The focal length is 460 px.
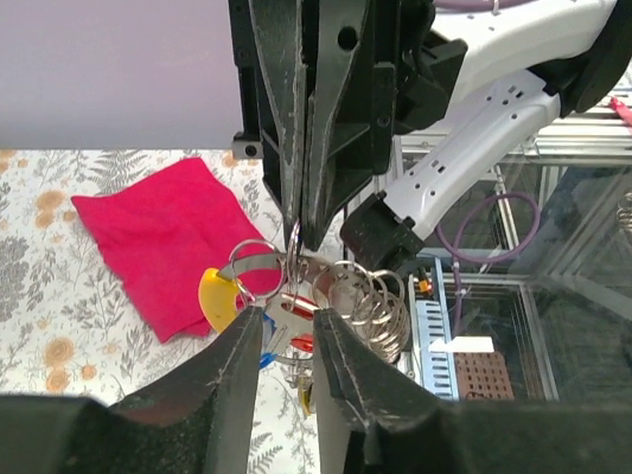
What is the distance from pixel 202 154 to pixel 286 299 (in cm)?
67.2

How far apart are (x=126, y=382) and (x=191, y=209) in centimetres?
26.5

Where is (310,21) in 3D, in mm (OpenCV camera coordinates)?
(-2, -81, 178)

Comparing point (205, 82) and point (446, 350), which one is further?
point (205, 82)

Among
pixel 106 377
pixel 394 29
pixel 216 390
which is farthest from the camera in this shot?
pixel 106 377

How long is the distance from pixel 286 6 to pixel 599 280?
750mm

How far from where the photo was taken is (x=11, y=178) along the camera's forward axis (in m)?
0.765

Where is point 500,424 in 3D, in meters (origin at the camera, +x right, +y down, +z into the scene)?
(0.013, 0.013, 0.032)

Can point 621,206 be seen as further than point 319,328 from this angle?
Yes

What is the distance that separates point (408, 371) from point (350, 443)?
51.7cm

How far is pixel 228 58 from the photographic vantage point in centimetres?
72.6

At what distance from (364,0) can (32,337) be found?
610 mm

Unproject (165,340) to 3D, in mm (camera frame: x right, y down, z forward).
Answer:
(-190, 131, 568)

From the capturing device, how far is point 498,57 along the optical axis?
368 millimetres

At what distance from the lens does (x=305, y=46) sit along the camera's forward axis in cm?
17.8

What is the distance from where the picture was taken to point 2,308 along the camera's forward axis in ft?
2.007

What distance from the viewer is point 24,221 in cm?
70.7

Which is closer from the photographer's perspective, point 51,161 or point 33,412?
point 33,412

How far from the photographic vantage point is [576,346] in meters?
0.684

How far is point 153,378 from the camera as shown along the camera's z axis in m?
0.551

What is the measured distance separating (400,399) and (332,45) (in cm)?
13.8

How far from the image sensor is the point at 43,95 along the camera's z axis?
30.59 inches

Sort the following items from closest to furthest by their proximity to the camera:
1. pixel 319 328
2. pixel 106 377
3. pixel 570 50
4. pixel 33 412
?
pixel 33 412, pixel 319 328, pixel 570 50, pixel 106 377
